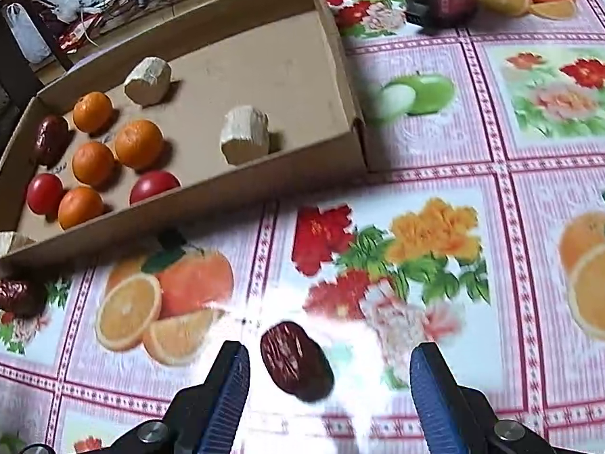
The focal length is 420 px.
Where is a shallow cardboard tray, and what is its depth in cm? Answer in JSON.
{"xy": [265, 45], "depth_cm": 30.0}
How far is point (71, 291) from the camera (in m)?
0.232
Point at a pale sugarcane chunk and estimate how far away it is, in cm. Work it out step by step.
Position in the image: (246, 140)
Endpoints: (220, 136), (268, 133)
Apparent size = sqrt((268 - 220)^2 + (136 - 133)^2) = 48 px
Physical size ≈ 2.6 cm
Depth = focal length * physical size / apparent size = 420 * 2.6 / 48 = 22.8 cm
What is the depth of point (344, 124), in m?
0.235
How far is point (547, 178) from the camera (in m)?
0.186
